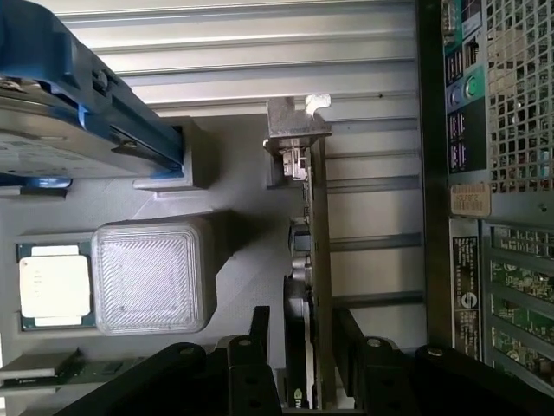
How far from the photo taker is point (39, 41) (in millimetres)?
69

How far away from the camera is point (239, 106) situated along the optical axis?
229 mm

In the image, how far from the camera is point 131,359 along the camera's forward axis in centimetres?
21.9

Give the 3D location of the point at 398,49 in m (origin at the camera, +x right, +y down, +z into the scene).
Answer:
(0.082, -0.109, 0.228)

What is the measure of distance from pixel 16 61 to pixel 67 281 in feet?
0.571

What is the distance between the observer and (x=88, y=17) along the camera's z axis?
0.228 meters

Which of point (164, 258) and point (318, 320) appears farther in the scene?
point (318, 320)

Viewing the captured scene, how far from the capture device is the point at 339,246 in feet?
0.754

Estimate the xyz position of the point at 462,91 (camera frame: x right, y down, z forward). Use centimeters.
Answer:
(10.7, -6.9, 19.3)

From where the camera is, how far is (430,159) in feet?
0.696

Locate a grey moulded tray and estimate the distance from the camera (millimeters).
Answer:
(235, 260), 221 millimeters

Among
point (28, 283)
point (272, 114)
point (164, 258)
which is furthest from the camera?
point (28, 283)

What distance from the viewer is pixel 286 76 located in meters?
0.229

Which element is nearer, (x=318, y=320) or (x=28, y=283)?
(x=318, y=320)

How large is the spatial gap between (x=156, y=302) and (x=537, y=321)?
23.8 centimetres

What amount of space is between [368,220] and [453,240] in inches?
2.10

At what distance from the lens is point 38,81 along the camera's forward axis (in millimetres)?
75

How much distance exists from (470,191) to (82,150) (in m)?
0.193
